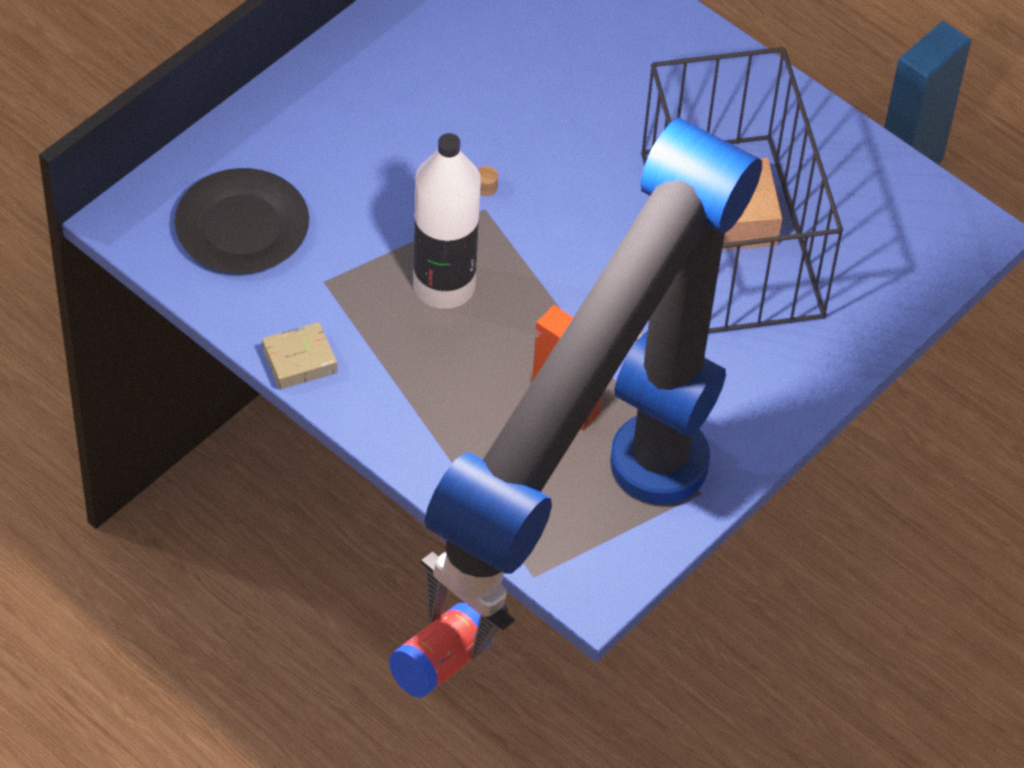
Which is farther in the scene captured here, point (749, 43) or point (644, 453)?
point (749, 43)

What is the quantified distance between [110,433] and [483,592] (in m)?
1.404

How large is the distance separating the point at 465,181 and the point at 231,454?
113.5cm

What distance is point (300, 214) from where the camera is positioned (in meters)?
4.423

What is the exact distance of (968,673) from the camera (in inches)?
195.08

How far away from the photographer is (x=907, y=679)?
4.944m

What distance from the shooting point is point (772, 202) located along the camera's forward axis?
4.404m

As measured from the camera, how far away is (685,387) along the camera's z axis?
3998 mm

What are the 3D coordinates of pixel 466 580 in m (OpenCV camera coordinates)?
(-0.053, 0.229, 3.618)

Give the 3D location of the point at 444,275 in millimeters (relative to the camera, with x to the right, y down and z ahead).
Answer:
(-93, -150, 4289)

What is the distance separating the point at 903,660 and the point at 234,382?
1181mm

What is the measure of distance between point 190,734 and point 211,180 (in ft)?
3.033

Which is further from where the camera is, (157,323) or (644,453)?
(157,323)

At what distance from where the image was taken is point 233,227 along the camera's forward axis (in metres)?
4.416

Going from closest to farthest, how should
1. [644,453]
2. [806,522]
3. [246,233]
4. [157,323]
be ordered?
[644,453] < [246,233] < [157,323] < [806,522]

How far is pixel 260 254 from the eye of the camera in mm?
4385

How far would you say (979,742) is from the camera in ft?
16.019
